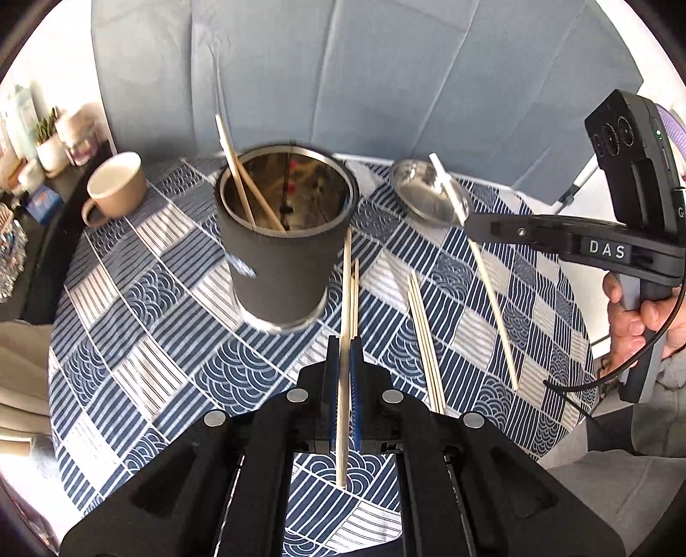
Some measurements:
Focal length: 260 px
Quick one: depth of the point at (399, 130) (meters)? Around 0.419 meters
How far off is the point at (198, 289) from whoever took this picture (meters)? Around 0.286 meters
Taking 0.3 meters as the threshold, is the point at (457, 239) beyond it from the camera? Yes
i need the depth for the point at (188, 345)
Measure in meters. Around 0.251 meters
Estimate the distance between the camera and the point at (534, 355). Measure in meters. Around 0.350 meters
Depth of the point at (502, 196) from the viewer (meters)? Around 0.558 meters
